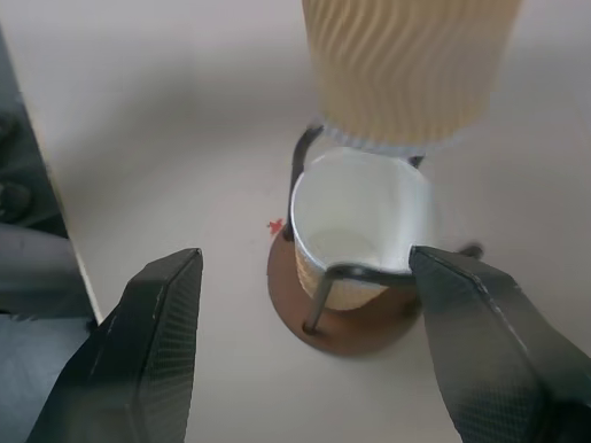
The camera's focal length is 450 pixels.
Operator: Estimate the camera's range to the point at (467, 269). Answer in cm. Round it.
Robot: 8 cm
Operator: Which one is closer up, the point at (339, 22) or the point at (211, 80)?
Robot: the point at (339, 22)
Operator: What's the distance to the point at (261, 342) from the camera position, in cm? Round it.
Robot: 28 cm
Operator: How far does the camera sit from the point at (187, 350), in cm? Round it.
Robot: 8 cm
